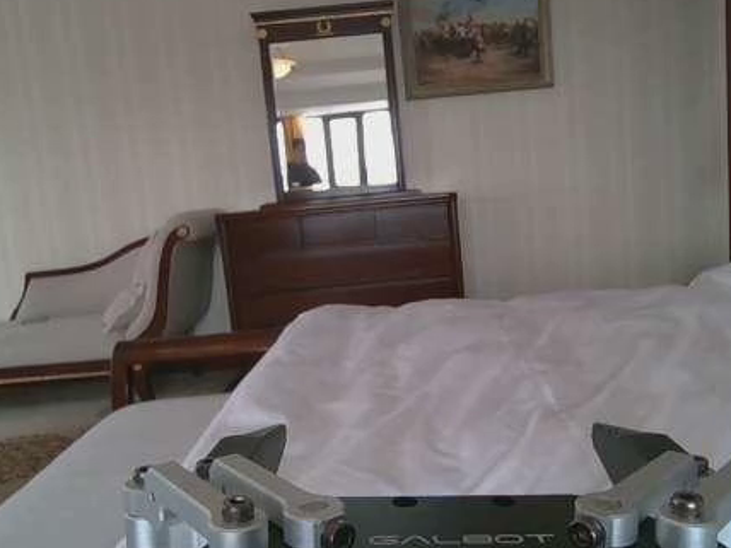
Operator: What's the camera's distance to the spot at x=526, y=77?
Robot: 3.6 metres.
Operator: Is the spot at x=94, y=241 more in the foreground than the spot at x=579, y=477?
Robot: No.
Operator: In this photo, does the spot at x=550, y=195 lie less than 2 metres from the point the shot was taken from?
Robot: No.
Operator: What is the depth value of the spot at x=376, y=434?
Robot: 0.9 metres.
